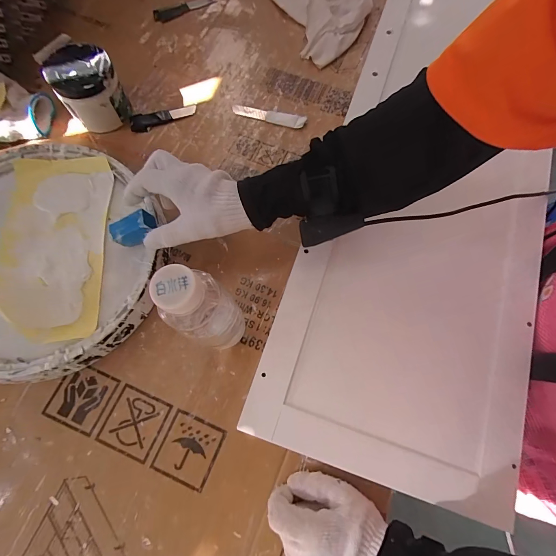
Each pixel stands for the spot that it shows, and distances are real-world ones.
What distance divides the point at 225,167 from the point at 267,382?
0.998 ft

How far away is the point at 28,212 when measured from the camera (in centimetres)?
40.0

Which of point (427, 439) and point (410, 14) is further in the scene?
point (410, 14)

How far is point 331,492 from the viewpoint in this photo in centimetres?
31.1

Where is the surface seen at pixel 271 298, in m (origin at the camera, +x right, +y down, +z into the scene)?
(-0.008, 0.026, 0.396)

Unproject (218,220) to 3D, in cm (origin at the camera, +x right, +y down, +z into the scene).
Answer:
(-6.2, -6.0, 33.0)

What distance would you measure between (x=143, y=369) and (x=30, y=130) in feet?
1.288

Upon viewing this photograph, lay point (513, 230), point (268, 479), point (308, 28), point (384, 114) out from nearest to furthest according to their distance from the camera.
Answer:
point (384, 114), point (268, 479), point (513, 230), point (308, 28)

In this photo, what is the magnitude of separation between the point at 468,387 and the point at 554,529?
0.945 ft

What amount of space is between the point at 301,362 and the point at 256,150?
311mm

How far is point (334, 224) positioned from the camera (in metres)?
0.343

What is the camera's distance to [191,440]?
13.62 inches

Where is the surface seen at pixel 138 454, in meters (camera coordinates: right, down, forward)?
(-0.151, 0.191, 0.341)

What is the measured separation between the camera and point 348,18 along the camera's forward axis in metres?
0.516

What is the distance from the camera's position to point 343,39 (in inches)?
20.36

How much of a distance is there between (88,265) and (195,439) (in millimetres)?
241

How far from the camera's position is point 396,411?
1.171 feet

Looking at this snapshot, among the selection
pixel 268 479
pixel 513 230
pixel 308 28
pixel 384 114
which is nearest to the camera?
pixel 384 114

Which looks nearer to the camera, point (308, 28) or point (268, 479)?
point (268, 479)

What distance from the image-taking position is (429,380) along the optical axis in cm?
36.9

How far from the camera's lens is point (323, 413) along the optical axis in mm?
350

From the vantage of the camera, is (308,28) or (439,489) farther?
(308,28)

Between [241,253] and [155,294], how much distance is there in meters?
0.215
